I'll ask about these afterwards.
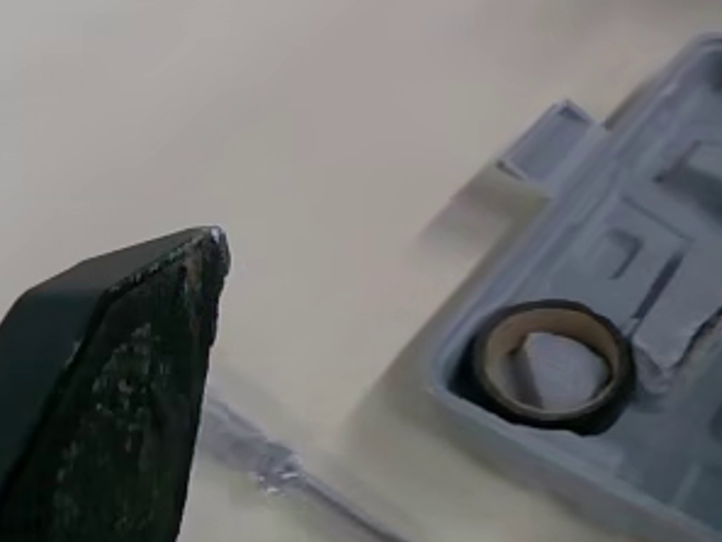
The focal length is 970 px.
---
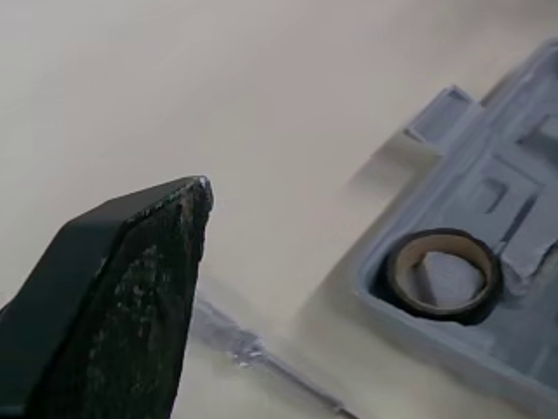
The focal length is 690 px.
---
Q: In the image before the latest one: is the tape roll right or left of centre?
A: right
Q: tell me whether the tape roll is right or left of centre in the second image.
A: right
